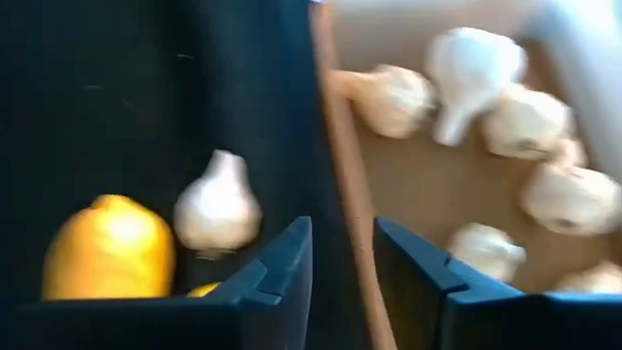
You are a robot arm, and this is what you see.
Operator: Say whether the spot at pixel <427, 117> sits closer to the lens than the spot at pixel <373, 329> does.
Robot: No
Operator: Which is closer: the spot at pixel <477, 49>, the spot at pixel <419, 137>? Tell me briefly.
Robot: The spot at pixel <477, 49> is closest.
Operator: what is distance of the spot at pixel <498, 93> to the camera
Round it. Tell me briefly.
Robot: About 0.20 m.
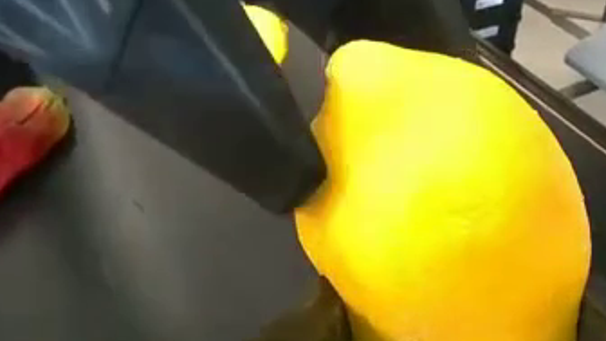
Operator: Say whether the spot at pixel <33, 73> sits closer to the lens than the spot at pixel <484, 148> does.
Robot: No
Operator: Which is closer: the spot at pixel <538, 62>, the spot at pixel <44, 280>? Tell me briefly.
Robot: The spot at pixel <44, 280> is closest.
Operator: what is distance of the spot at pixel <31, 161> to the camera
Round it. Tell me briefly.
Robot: About 0.39 m.
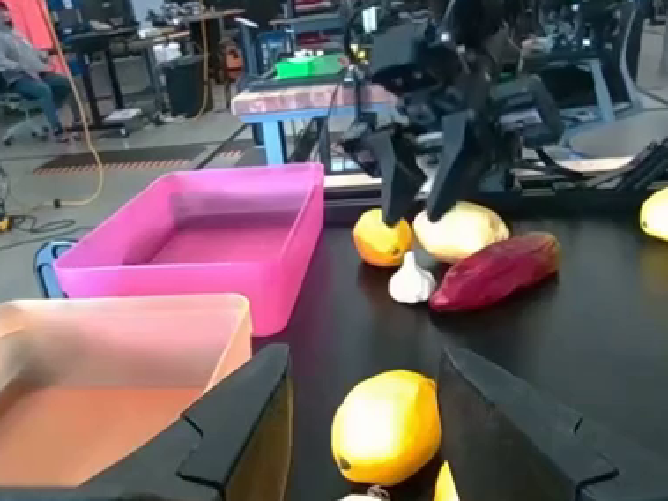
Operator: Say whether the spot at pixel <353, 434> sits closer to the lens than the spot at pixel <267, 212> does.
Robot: Yes
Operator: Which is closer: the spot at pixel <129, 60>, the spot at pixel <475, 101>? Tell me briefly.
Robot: The spot at pixel <475, 101> is closest.
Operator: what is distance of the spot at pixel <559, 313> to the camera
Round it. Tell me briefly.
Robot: About 0.43 m.
